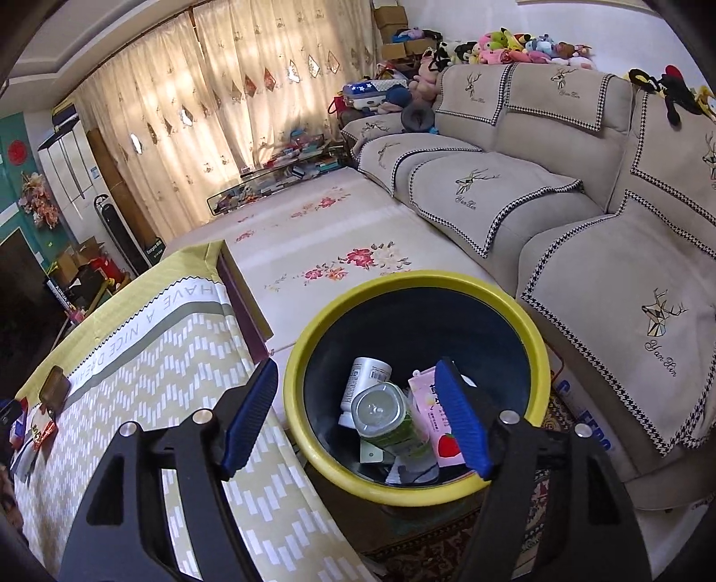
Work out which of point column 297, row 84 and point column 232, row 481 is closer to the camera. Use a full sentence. In this photo, of point column 297, row 84 and point column 232, row 481, the one closer to the camera is point column 232, row 481.
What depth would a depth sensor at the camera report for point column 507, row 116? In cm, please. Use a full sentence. From where the picture was taken, point column 507, row 116 is about 106.7 centimeters away.
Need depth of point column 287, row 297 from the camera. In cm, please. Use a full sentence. From where the picture was taken, point column 287, row 297 is about 109.1 centimeters away.
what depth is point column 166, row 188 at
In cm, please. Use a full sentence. Seen from the camera, point column 166, row 188 lies at a depth of 208.3 centimeters.
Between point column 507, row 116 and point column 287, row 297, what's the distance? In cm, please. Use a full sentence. As the crow flies, point column 507, row 116 to point column 287, row 297 is 143.7 centimeters.
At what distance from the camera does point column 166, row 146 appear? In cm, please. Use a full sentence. Point column 166, row 146 lies at roughly 187.8 centimeters from the camera.
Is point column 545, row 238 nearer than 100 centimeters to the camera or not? Yes.
